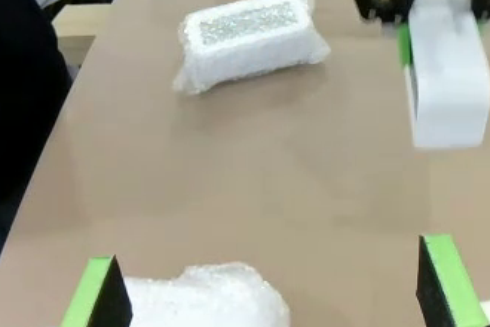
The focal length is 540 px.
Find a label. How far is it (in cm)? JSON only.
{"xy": [248, 37], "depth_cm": 58.8}
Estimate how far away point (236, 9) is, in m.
0.621
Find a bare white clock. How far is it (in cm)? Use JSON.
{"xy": [449, 78], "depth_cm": 32.5}
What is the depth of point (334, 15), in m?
0.678
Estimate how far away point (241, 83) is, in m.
0.621
